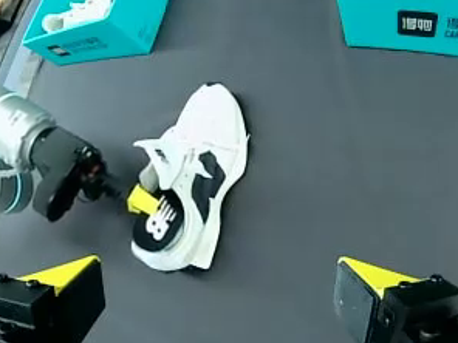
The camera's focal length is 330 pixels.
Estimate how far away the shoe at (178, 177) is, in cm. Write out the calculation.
Actual span ≈ 14.4 cm
Endpoints: (140, 176), (239, 179)
Span in the image = √((239 − 140)² + (179 − 176)²) = 99 px
Distance = focal length × actual span ÷ span in the image = 330 × 14.4 ÷ 99 = 48.0 cm
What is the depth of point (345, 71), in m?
0.458
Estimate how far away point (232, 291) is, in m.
0.440
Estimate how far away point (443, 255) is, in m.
0.328
